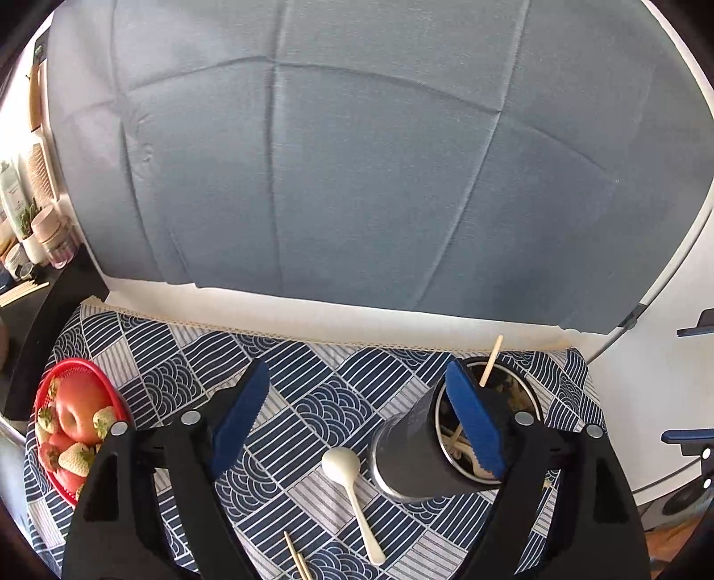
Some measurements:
Q1. Point (x=471, y=164) and the grey-blue sheet near (x=357, y=156): distance? It may not be in the frame, in which case answer None.
A1. 12.1 centimeters

Q2. Find any cup. Give the pixel, then the depth in cm. It may not be in the frame, in which case answer None.
A2. (x=415, y=454), 17.8 centimeters

